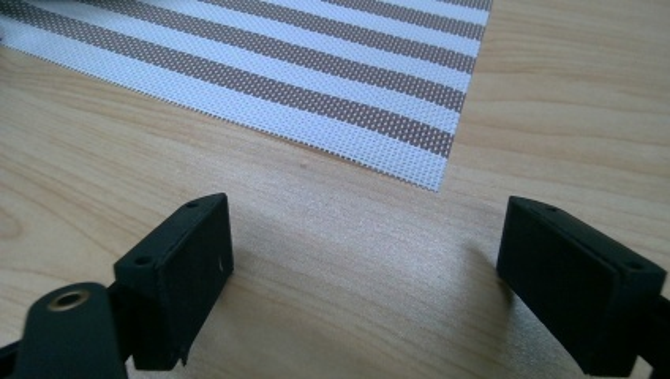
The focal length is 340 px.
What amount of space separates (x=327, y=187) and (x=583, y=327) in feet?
0.250

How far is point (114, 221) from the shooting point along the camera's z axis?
109 millimetres

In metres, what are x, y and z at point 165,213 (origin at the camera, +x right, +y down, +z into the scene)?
(-0.055, 0.008, 0.110)

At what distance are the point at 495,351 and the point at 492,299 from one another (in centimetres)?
1.4

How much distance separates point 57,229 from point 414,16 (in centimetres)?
16.5

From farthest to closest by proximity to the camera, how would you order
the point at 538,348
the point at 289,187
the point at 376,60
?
1. the point at 376,60
2. the point at 289,187
3. the point at 538,348

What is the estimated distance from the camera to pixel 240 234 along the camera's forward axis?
0.107 meters

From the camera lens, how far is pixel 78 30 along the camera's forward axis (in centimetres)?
15.3

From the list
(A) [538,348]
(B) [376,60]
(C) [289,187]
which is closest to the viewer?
(A) [538,348]

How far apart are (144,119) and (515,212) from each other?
0.129 metres

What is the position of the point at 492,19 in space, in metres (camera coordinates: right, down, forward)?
(0.074, -0.080, 0.161)

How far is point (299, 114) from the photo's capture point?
0.130 m

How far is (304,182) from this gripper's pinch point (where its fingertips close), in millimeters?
21

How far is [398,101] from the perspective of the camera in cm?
13.4

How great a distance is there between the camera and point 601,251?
0.201 feet

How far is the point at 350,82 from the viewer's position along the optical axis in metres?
0.139

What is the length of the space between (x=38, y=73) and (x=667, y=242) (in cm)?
23.8

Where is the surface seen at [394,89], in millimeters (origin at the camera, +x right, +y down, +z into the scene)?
(24, -40, 137)

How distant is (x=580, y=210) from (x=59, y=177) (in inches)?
6.93

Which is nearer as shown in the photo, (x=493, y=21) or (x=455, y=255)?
(x=455, y=255)

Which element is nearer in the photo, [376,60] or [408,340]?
[408,340]

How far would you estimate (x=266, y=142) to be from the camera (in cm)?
12.4

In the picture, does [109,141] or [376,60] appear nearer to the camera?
[109,141]

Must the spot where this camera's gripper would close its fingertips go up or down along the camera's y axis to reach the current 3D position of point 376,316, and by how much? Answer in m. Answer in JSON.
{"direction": "down", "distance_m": 0.029}

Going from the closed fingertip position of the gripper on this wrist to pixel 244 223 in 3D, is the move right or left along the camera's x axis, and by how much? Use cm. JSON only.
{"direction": "left", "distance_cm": 3.7}

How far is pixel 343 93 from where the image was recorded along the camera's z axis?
5.34 inches

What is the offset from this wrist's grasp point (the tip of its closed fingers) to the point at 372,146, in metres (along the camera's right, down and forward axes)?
(0.005, -0.022, 0.011)
